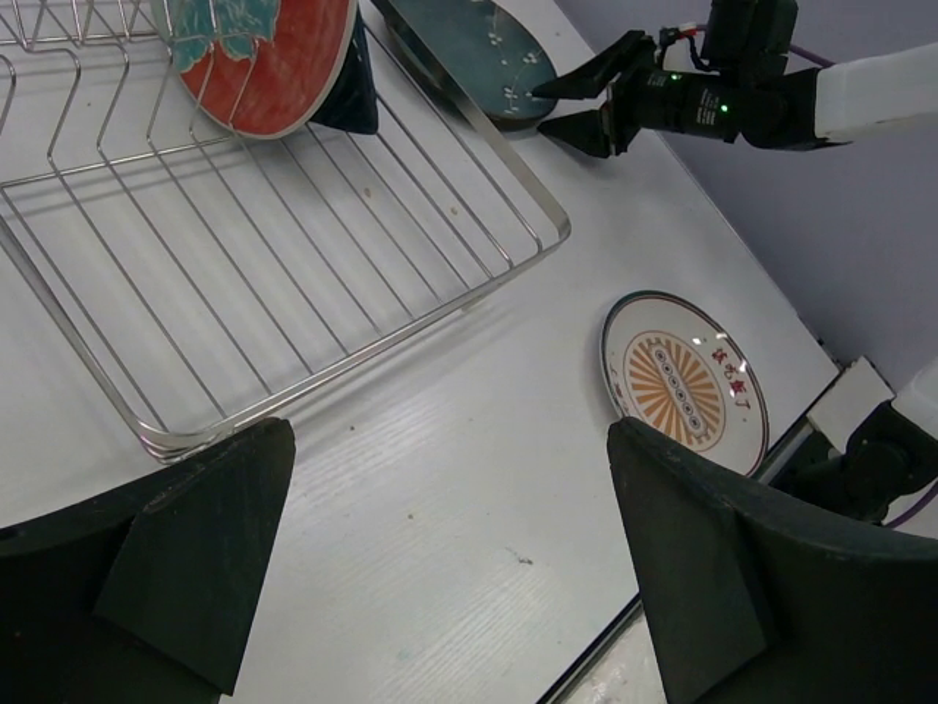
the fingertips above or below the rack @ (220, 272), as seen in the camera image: Below.
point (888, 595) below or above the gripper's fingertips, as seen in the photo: Below.
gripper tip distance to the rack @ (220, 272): 298 mm.
